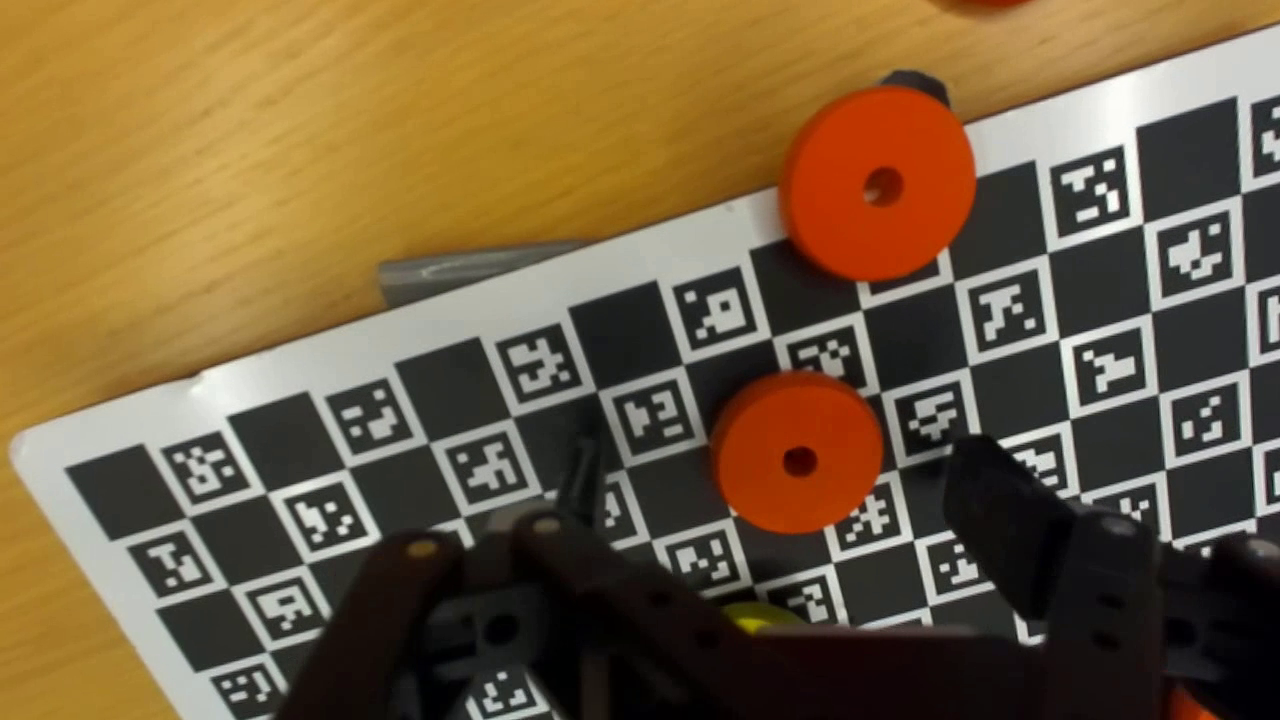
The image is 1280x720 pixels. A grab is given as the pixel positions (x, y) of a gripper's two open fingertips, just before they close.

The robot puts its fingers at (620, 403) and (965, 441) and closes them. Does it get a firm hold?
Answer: Yes

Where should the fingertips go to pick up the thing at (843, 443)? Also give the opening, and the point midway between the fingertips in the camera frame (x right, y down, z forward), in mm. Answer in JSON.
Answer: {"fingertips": [[673, 500], [915, 386]], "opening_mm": 60, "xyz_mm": [33, 18, 165]}

